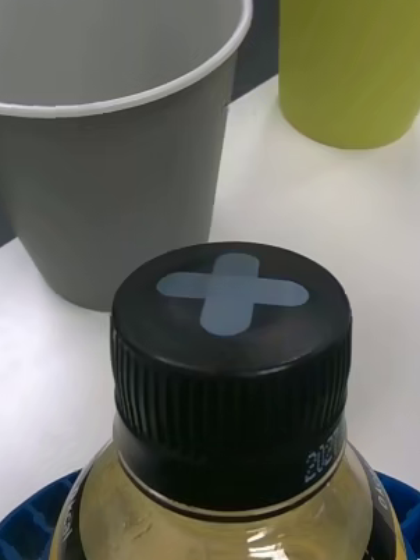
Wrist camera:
The spot at 309,89 or the spot at 29,459: which one is nearer the camera? Answer in a sentence. Comparing how far the spot at 309,89 and the spot at 29,459 are from the camera, the nearer is the spot at 29,459.
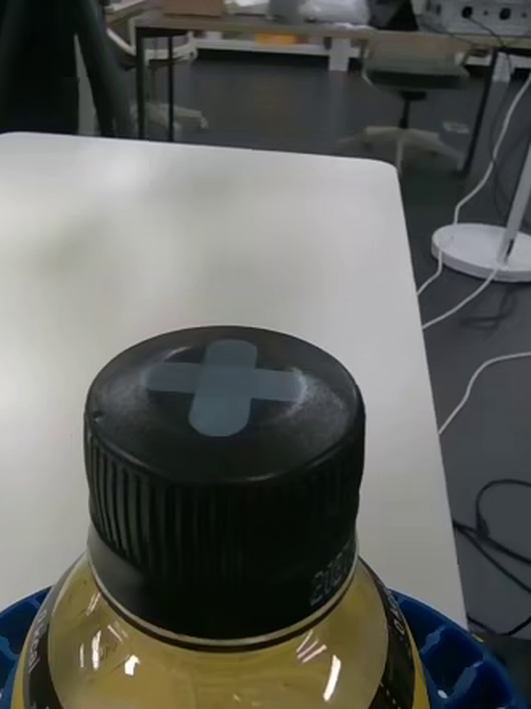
The spot at 323,55 or the spot at 506,148: which one is nearer the camera? Answer in a sentence. Comparing how far the spot at 323,55 and the spot at 506,148 are from the camera, the nearer is the spot at 506,148.
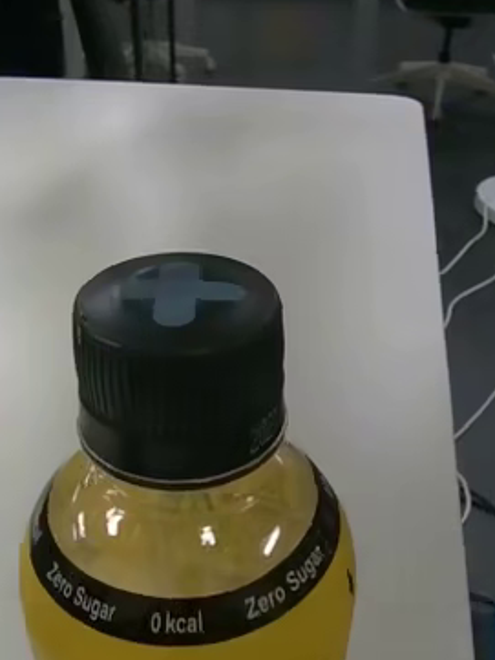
The spot at 287,15 or the black cap at 179,355: which one is nearer the camera? Answer in a sentence. Comparing how far the spot at 287,15 and the black cap at 179,355 are from the camera, the nearer is the black cap at 179,355.
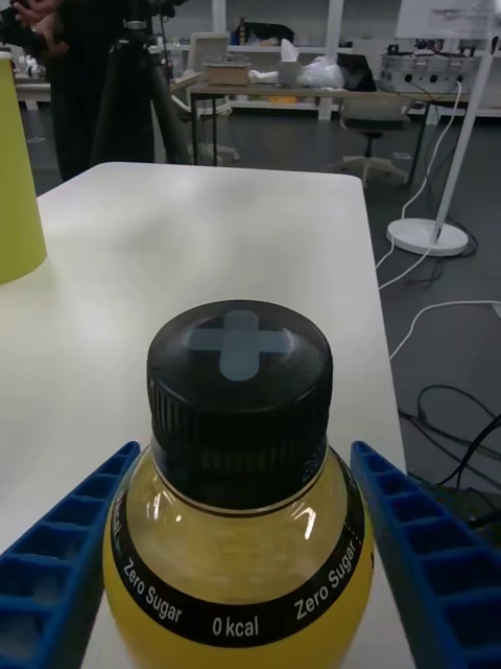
The spot at 418,306 or the spot at 436,97: which one is nearer the camera? Answer in a sentence. Comparing how far the spot at 418,306 and the spot at 436,97 are from the camera, the nearer is the spot at 418,306.
